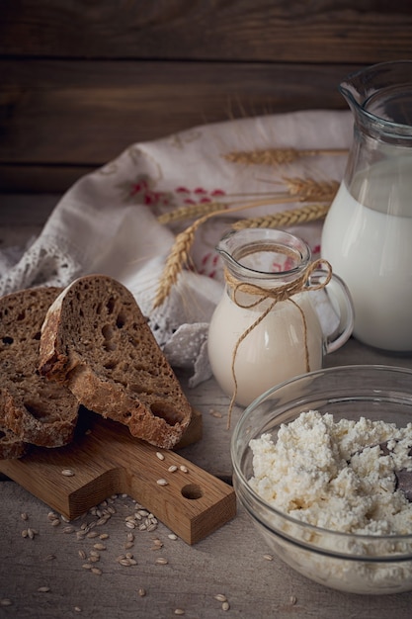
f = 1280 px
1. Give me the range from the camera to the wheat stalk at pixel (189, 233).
About 39.3 inches
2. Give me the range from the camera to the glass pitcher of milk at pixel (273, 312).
About 34.5 inches
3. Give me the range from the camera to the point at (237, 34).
About 44.4 inches
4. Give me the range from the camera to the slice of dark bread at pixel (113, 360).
About 34.9 inches
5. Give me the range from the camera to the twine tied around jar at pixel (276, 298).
About 33.9 inches
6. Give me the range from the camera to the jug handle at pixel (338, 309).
About 35.9 inches
